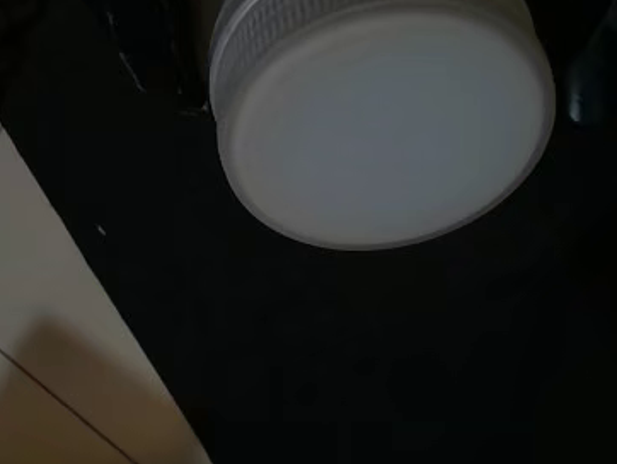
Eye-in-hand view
(1) what is distance of the surface at (212,36) to the camera
Reply in plain English.
Solution: The scene depth at the surface at (212,36) is 0.072 m.
(2) what is distance of the surface at (12,157) to the camera
Reply in plain English.
Solution: The scene depth at the surface at (12,157) is 0.695 m.
(3) what is distance of the surface at (268,79) to the camera
Reply in plain English.
Solution: The scene depth at the surface at (268,79) is 0.061 m.
(4) what is distance of the surface at (546,282) to the camera
Reply in plain English.
Solution: The scene depth at the surface at (546,282) is 0.569 m.
(5) what is distance of the surface at (222,77) to the camera
Reply in plain English.
Solution: The scene depth at the surface at (222,77) is 0.066 m.
(6) what is distance of the surface at (7,81) to the camera
Reply in plain English.
Solution: The scene depth at the surface at (7,81) is 0.682 m.
(7) From this vantage point, how far off is the surface at (121,231)? Reply in plain English.
Solution: The surface at (121,231) has a depth from the camera of 0.673 m.
